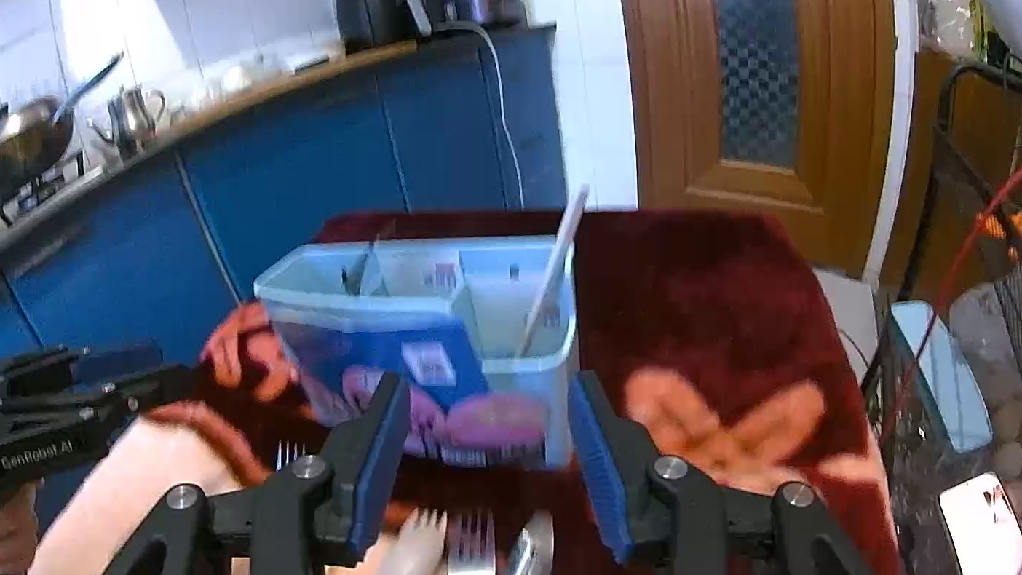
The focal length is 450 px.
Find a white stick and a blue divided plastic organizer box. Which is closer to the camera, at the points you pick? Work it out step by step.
White stick: at (571, 219), depth ≈ 22.3 cm
Blue divided plastic organizer box: at (434, 311), depth ≈ 19.6 cm
Comparison: 19.6 < 22.3
Closer to the camera: blue divided plastic organizer box
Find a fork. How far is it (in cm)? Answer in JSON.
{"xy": [470, 551], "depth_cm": 19.6}
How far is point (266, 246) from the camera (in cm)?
78.6
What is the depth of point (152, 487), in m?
0.246
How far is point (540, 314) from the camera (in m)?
0.248
